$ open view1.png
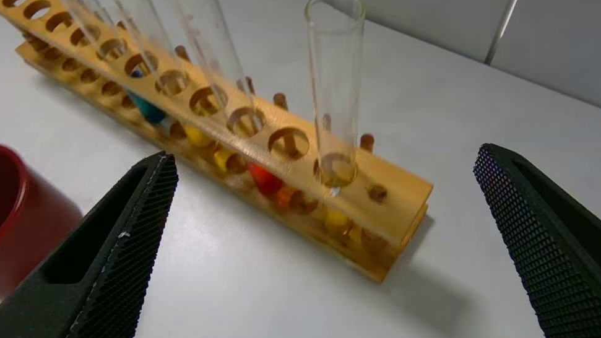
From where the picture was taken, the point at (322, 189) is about 0.20 m away.
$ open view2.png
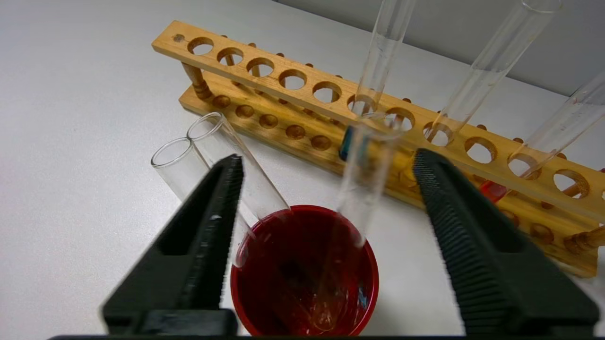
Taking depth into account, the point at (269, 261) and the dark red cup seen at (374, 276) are 0.06 m apart.
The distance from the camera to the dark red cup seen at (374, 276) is 0.17 m.
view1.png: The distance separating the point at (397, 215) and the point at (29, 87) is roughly 0.38 m.
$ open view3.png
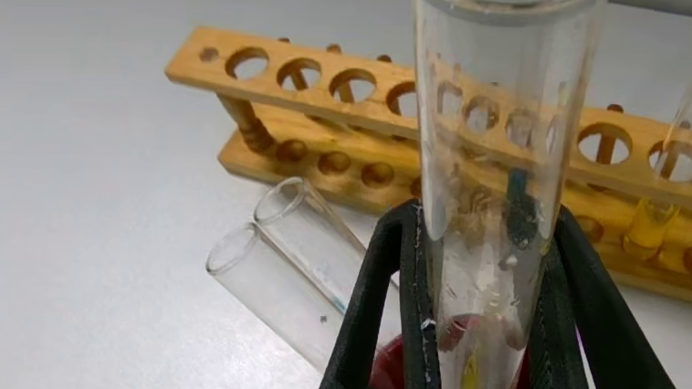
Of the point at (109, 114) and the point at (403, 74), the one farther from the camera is the point at (109, 114).
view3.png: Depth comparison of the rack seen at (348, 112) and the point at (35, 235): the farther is the point at (35, 235).
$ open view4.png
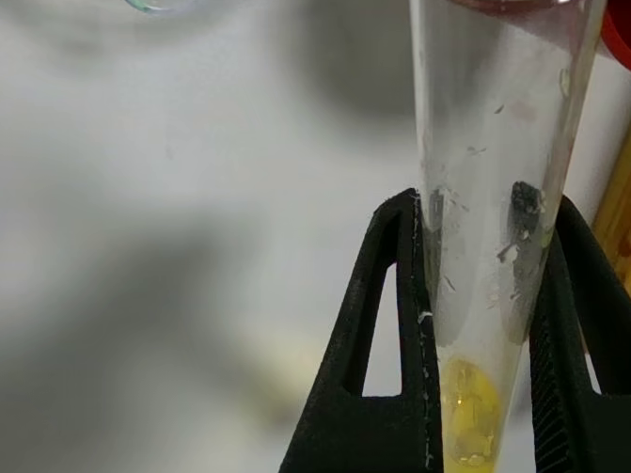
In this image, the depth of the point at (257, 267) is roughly 0.23 m.
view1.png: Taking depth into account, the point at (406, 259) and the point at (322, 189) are 0.10 m apart.
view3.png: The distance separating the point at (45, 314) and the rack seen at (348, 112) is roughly 0.21 m.
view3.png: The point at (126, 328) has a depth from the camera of 0.33 m.
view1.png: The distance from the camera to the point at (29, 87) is 0.39 m.
